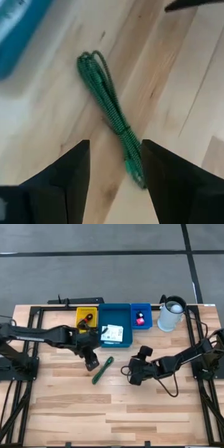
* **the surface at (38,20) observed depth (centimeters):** 20.1
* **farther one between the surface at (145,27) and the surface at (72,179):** surface at (145,27)
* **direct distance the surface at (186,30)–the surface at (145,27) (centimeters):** 5.7
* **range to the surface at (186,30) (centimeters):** 26.6
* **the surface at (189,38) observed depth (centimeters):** 26.7
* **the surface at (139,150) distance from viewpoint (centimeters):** 22.8
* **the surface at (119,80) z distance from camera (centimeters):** 23.7
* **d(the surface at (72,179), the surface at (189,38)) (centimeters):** 26.0
